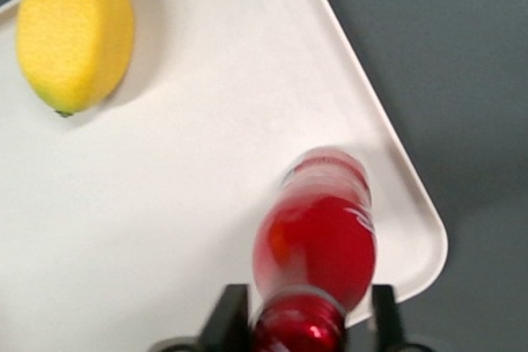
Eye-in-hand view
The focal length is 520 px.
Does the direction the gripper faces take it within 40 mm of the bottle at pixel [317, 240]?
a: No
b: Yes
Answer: b
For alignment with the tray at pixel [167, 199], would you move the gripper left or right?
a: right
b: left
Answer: b
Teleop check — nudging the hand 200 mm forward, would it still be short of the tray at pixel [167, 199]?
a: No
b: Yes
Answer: a
